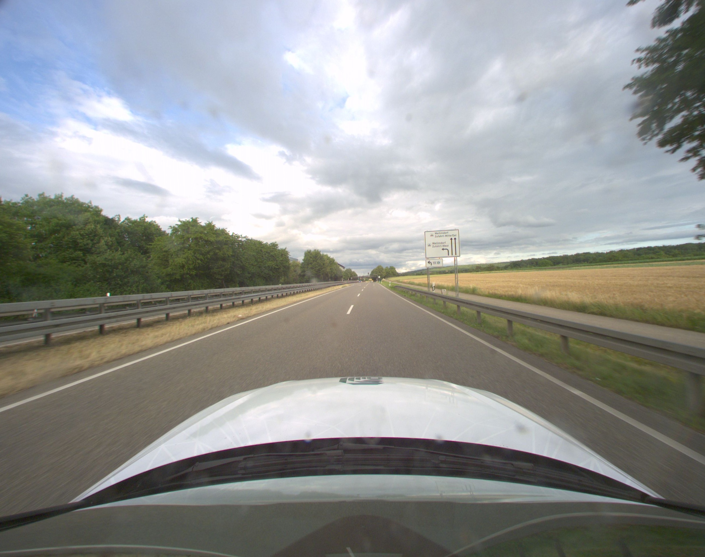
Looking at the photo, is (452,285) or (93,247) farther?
(452,285)

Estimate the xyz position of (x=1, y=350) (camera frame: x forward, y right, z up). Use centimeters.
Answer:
(637, -859, -175)

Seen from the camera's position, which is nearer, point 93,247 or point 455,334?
point 455,334

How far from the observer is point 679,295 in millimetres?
14416

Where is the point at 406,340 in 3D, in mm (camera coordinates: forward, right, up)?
(6453, 1192, -1524)

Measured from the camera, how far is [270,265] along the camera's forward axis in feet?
167

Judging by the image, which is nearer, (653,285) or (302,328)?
(302,328)

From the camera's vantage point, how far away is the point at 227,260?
112 feet

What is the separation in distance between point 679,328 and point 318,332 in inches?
561

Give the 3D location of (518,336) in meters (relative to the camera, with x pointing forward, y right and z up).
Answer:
(6.27, 3.83, -1.40)

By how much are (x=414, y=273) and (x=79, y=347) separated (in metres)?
17.4

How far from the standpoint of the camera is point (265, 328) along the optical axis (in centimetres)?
823

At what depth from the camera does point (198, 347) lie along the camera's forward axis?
601cm

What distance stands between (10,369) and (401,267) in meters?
18.0

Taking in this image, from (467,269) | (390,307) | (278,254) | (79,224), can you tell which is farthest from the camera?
(278,254)

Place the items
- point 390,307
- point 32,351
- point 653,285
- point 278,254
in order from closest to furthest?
point 32,351 < point 390,307 < point 653,285 < point 278,254

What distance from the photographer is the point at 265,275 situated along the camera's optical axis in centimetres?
5119

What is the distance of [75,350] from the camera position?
6.25m

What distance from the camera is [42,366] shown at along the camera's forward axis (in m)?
4.60

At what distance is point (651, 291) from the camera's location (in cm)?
1715

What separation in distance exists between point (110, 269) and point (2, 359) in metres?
20.7

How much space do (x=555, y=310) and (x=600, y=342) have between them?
14902 millimetres

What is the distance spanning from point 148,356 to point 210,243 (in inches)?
1180
